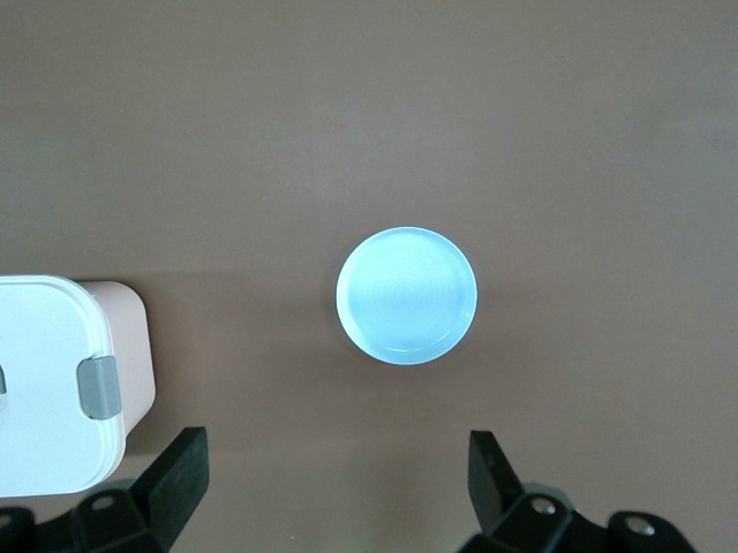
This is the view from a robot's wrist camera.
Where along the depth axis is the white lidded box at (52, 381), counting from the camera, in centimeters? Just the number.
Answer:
45.5
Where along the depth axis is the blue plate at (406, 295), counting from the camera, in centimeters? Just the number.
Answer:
59.9
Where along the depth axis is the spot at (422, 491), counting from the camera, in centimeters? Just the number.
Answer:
64.7
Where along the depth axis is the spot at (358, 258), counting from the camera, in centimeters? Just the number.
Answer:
58.4
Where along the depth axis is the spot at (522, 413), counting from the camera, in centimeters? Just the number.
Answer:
62.9
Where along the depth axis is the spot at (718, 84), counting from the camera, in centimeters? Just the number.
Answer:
56.3
